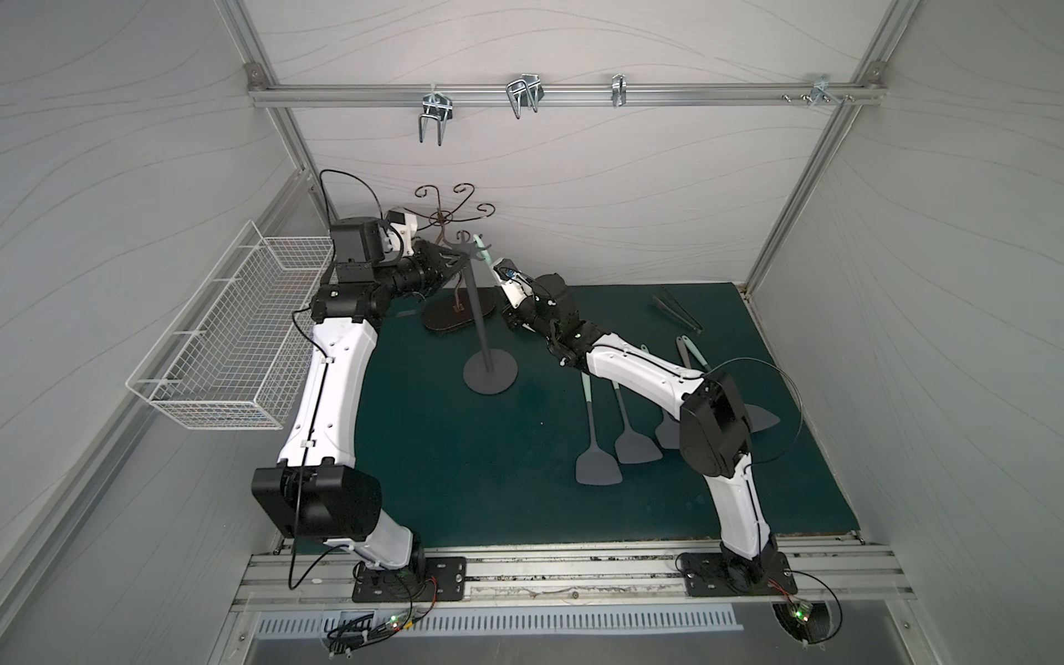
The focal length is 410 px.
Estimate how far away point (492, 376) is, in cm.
104.0
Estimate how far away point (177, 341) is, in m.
0.607
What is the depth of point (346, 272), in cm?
55.8
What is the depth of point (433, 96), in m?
0.787
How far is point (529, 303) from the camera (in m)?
0.759
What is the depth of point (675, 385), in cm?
56.1
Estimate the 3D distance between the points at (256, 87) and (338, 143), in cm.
17.3
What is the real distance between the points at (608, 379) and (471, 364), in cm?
49.3
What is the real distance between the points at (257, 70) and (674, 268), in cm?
108.4
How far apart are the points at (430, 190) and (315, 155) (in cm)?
26.5
